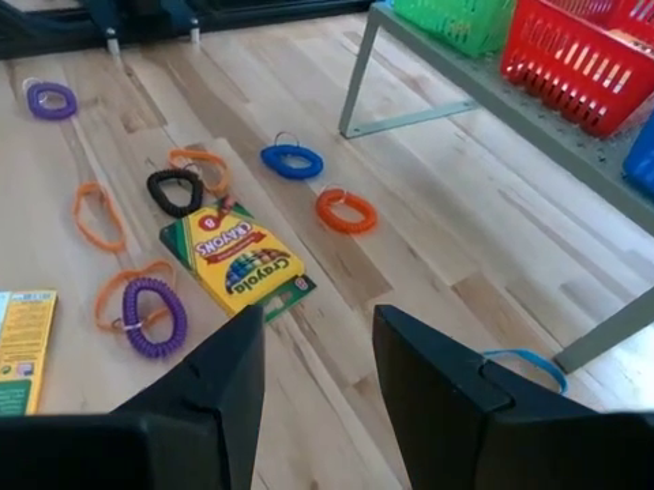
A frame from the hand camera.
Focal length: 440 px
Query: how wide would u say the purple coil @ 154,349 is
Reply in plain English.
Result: 4.1 cm wide.
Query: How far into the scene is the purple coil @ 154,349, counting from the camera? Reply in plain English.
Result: The purple coil @ 154,349 sits about 28.9 cm away.
